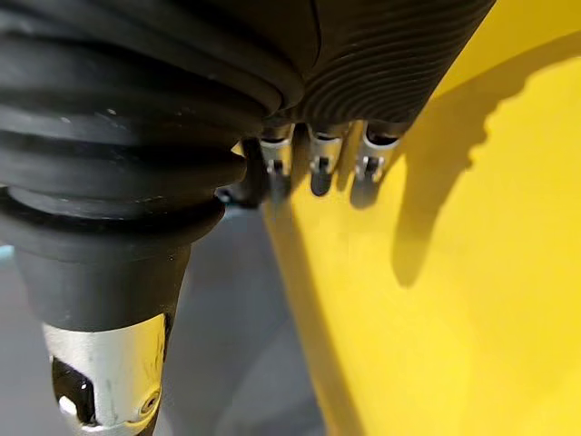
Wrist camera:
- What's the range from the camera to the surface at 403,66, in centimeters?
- 7 cm
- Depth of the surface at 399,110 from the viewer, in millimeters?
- 93 mm
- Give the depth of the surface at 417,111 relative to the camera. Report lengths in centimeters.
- 10 cm
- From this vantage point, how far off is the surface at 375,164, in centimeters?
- 14 cm
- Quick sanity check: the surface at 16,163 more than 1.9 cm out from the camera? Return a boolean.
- true
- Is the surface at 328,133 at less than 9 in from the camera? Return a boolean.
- true
